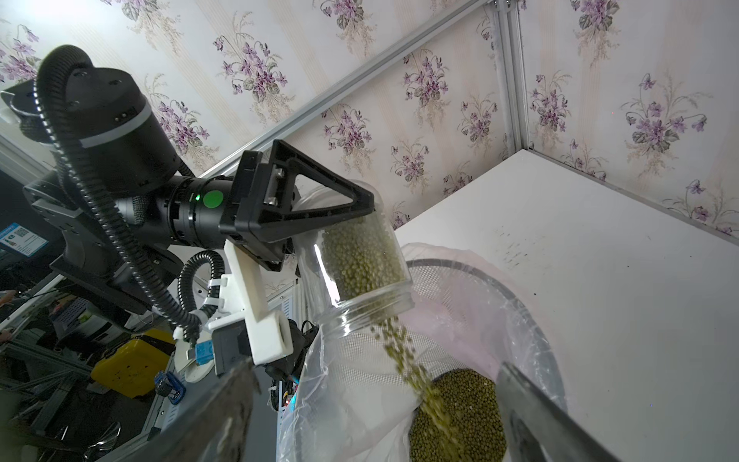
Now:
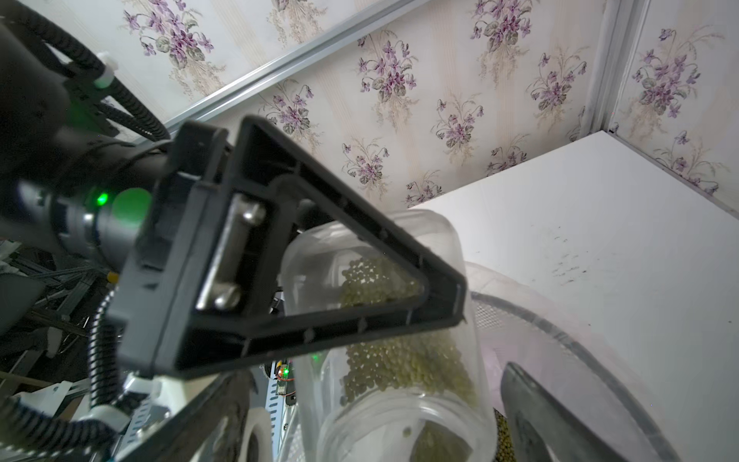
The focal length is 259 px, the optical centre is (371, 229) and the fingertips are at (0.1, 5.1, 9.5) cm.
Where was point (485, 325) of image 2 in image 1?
[430, 282]
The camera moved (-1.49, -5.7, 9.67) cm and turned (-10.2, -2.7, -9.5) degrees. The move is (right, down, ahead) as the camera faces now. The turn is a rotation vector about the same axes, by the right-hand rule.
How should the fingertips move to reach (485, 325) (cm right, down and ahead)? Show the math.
Same point in image 1: (430, 282)
Lens distortion: small
Corrected for the turn = (430, 282) rotated by (10.2, 2.7, 9.5) degrees = (436, 246)
Disparity in y = 246 − 325 = -79 px
Pixels from centre = 246 − 229 = 17 px
Depth = (focal length × move down − pixels from centre × move ahead) ÷ disparity = (259 × (-5.7) − 17 × 9.67) ÷ (-79) = (-1476.3 − 164.39) ÷ (-79) = -1640.69 ÷ (-79) = 20.8 cm
Right of the camera ≈ 9.1 cm
Down from the camera ≈ 7.2 cm
From the fingertips = (right, down, depth) − fingertips = (9.1, 7.2, 20.8) − (0.1, 5.1, 9.5) = (9.0, 2.1, 11.3) cm
Would closing now pinch that exact spot? no
